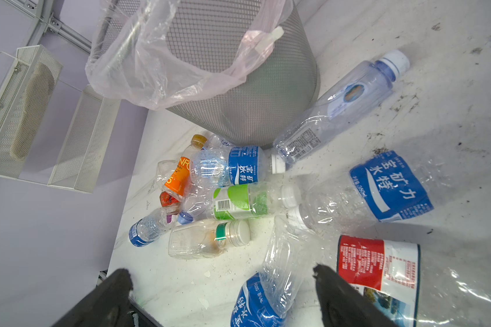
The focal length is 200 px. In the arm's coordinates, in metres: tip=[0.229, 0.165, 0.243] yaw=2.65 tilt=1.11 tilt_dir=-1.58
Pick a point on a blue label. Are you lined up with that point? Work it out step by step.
Blue label: at (258, 307)
Spot straight below the gripper: (341, 269)
Offset right in the image ≈ -0.091 m
Offset up in the image ≈ -0.040 m
Image right, in the arm's axes = (cos(yaw), sin(yaw)) = (cos(2.65), sin(2.65)) = (-0.882, 0.472)
Image up, in the arm's axes = (-sin(yaw), cos(yaw)) = (-0.472, -0.882)
Move = offset right * image right + offset up * image up = -0.091 * (-0.882, 0.472) + (-0.040) * (-0.472, -0.882) = (0.099, -0.008) m
Target = tip + move = (0.229, 0.165) + (0.099, -0.008) = (0.328, 0.157) m
Length of the move = sqrt(0.099^2 + (-0.008)^2) = 0.099 m
Lined up (within 0.02 m)? 0.099 >= 0.02, so no
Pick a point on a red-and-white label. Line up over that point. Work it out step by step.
Red-and-white label: at (381, 268)
Spot straight below the gripper: (341, 269)
Offset right in the image ≈ 0.046 m
Offset up in the image ≈ 0.002 m
Image right, in the arm's axes = (cos(yaw), sin(yaw)) = (cos(2.65), sin(2.65)) = (-0.882, 0.472)
Image up, in the arm's axes = (-sin(yaw), cos(yaw)) = (-0.472, -0.882)
Move = offset right * image right + offset up * image up = 0.046 * (-0.882, 0.472) + 0.002 * (-0.472, -0.882) = (-0.042, 0.020) m
Target = tip + move = (0.229, 0.165) + (-0.042, 0.020) = (0.187, 0.185) m
Length of the move = sqrt((-0.042)^2 + 0.020^2) = 0.047 m
Lined up before the move (within 0.02 m)? 0.047 >= 0.02, so no
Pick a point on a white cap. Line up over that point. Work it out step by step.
White cap: at (397, 62)
Spot straight below the gripper: (341, 269)
Offset right in the image ≈ 0.123 m
Offset up in the image ≈ 0.210 m
Image right, in the arm's axes = (cos(yaw), sin(yaw)) = (cos(2.65), sin(2.65)) = (-0.882, 0.472)
Image up, in the arm's axes = (-sin(yaw), cos(yaw)) = (-0.472, -0.882)
Move = offset right * image right + offset up * image up = 0.123 * (-0.882, 0.472) + 0.210 * (-0.472, -0.882) = (-0.208, -0.127) m
Target = tip + move = (0.229, 0.165) + (-0.208, -0.127) = (0.021, 0.038) m
Length of the move = sqrt((-0.208)^2 + (-0.127)^2) = 0.244 m
Lined up before the move (within 0.02 m)? 0.244 >= 0.02, so no
